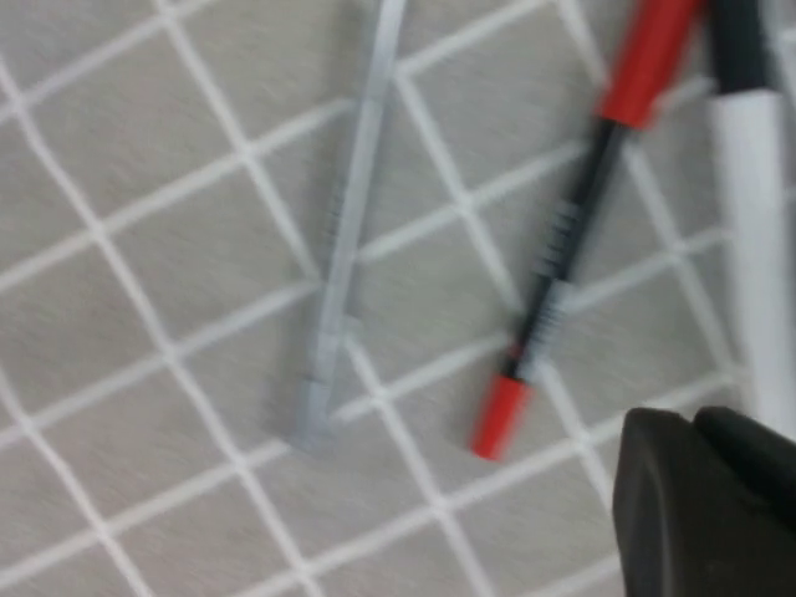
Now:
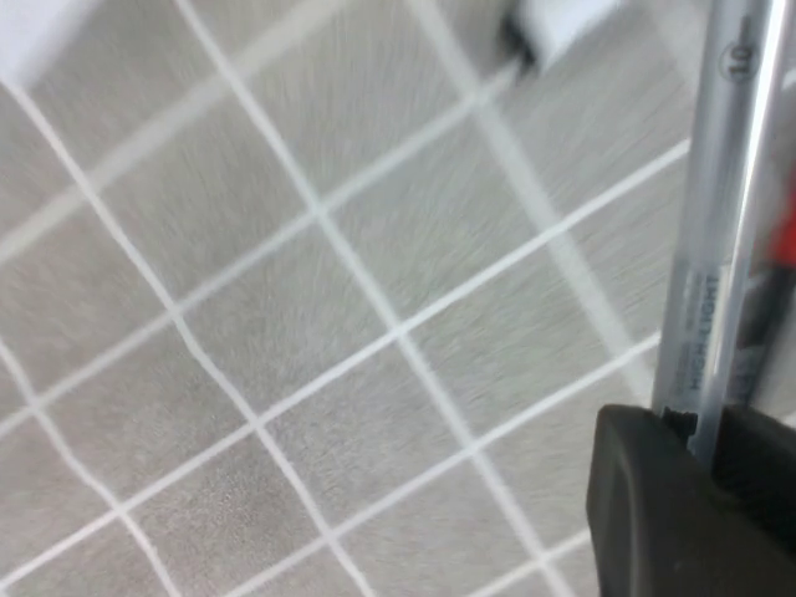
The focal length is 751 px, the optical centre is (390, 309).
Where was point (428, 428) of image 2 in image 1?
[273, 259]
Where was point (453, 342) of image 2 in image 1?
[304, 176]
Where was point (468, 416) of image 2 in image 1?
[312, 251]
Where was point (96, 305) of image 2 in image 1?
out of view
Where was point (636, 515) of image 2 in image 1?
on the gripper
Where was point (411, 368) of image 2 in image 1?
[261, 197]
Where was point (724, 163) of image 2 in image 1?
out of view
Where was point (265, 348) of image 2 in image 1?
[118, 159]
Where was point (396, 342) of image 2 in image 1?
[248, 169]
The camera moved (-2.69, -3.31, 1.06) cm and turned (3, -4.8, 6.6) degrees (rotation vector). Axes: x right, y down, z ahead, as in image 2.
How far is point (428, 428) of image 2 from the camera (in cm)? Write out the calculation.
Match in image 1: (273, 259)
Lens distortion: small
Without the rotation = (273, 259) rotated by (-3, 4.8, -6.6) degrees = (334, 309)
Disparity in y = 309 − 428 = -119 px
Pixels from centre = 309 − 309 = 0 px
Depth = (focal length × move down − pixels from centre × move ahead) ÷ disparity = (751 × (-3.31) − 0 × 1.06) ÷ (-119) = (-2485.81 − 0) ÷ (-119) = -2485.81 ÷ (-119) = 20.9 cm
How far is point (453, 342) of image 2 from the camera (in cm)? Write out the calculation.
Match in image 1: (304, 176)
Lens distortion: small
Without the rotation = (304, 176) rotated by (-3, 4.8, -6.6) degrees = (355, 224)
Disparity in y = 224 − 342 = -118 px
Pixels from centre = 224 − 309 = -85 px
Depth = (focal length × move down − pixels from centre × move ahead) ÷ disparity = (751 × (-3.31) − (-85) × 1.06) ÷ (-118) = (-2485.81 − (-90.1)) ÷ (-118) = -2395.71 ÷ (-118) = 20.3 cm
